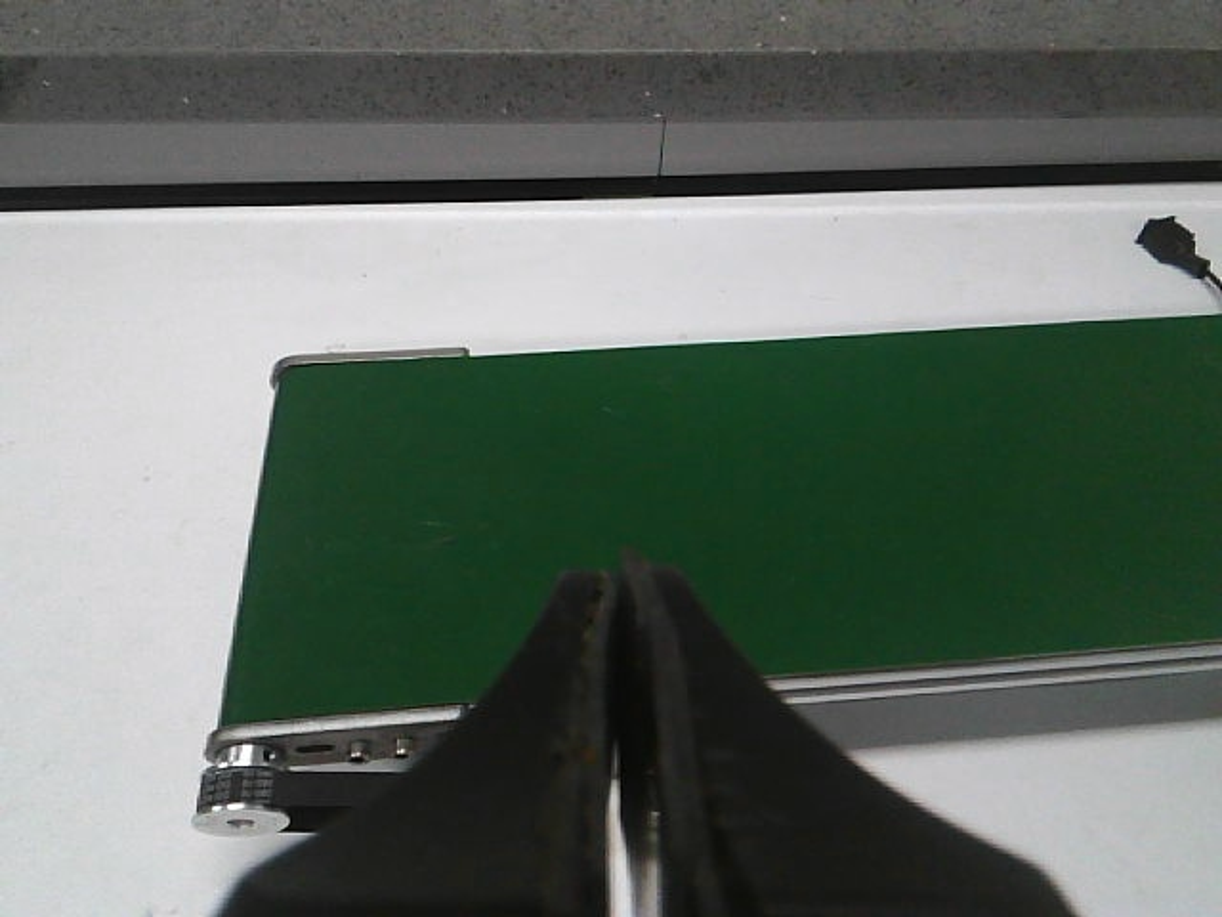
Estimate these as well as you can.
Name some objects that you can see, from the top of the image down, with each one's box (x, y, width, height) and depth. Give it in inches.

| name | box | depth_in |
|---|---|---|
| black plastic connector | [1136, 216, 75, 63] | 21.1 |
| green board | [221, 317, 1001, 409] | 13.8 |

